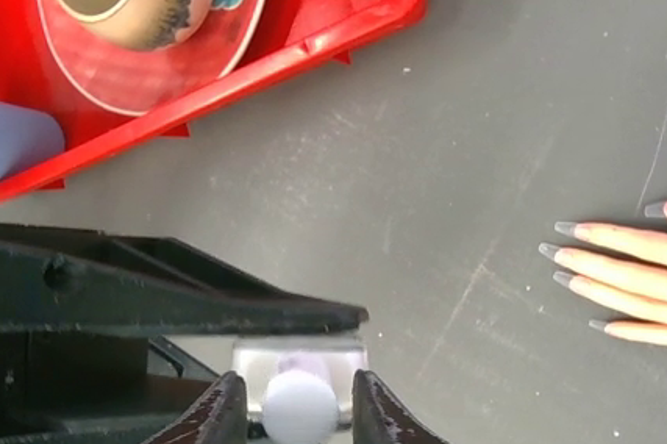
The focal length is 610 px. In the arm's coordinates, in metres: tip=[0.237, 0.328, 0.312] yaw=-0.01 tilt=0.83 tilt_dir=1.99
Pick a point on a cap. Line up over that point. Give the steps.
Cap: at (299, 408)
Going straight down, the gripper lands at: (300, 380)
Offset right in the image ~ 0.001 m
Offset up in the image ~ -0.005 m
Image right, in the arm's axes = (cos(yaw), sin(yaw)) = (cos(-0.01), sin(-0.01)) = (1.000, -0.010)
Image up, in the arm's axes = (-sin(yaw), cos(yaw)) = (0.010, 1.000)
Move = offset right * image right + offset up * image up = 0.001 * (1.000, -0.010) + (-0.005) * (0.010, 1.000) = (0.001, -0.005) m
Target = tip + move = (0.237, 0.328) + (0.001, -0.005) = (0.238, 0.323) m
Length of the move = sqrt(0.001**2 + (-0.005)**2) = 0.005 m
Lined up to begin with (within 0.02 m)? 0.005 < 0.02, so yes
